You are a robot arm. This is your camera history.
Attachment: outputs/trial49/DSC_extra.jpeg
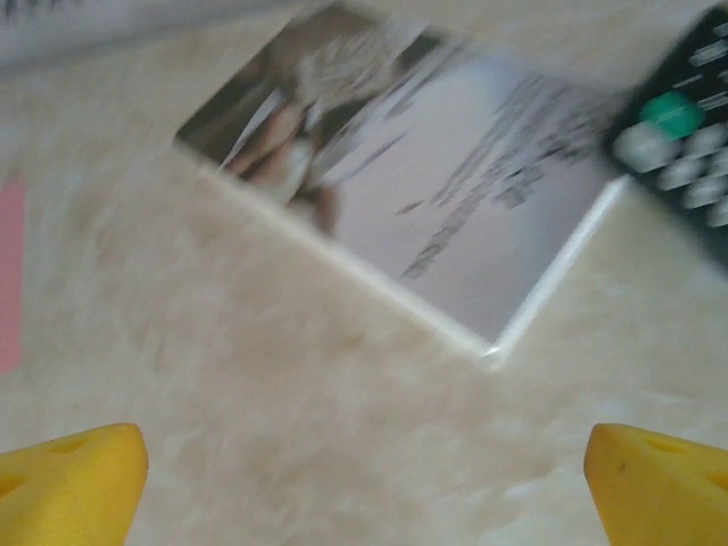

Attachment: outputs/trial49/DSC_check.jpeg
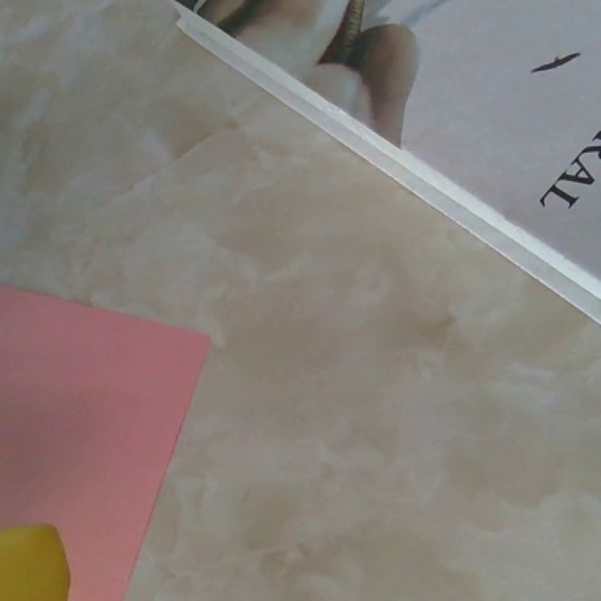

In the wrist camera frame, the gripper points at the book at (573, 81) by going up.
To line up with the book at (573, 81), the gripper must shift right.
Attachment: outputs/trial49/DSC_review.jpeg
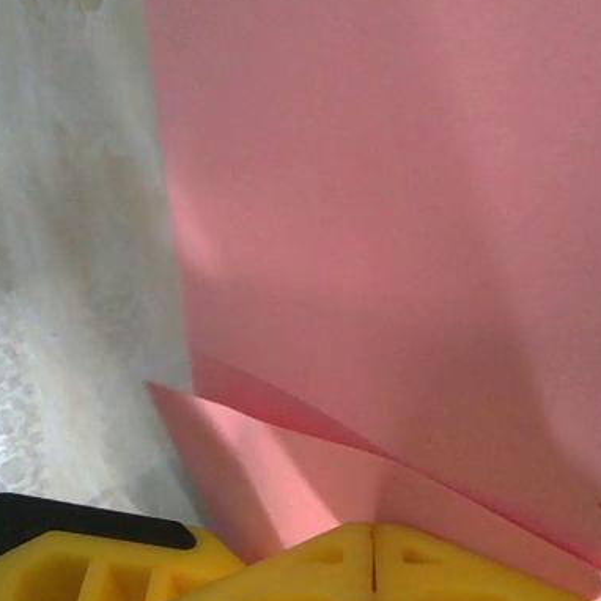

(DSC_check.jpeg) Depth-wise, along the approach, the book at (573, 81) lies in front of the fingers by 11 centimeters.
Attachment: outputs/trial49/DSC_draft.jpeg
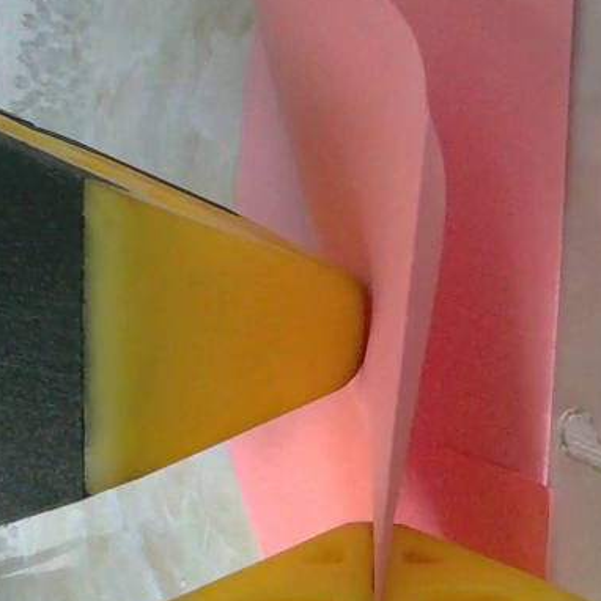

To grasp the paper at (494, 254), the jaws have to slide right.
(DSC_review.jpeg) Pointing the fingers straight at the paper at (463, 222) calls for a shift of 1 centimeter right and 5 centimeters up.
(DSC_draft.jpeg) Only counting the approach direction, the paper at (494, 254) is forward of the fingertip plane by 2 centimeters.
